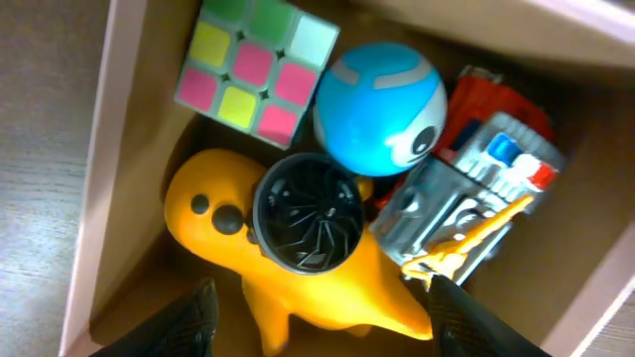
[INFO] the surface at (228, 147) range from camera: 8 inches
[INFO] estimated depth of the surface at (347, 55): 5 inches
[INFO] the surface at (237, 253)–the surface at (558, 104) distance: 7 inches
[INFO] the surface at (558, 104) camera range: 6 inches
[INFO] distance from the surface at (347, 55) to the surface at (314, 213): 3 inches
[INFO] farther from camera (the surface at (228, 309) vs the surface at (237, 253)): The surface at (228, 309)
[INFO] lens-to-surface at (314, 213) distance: 5 inches
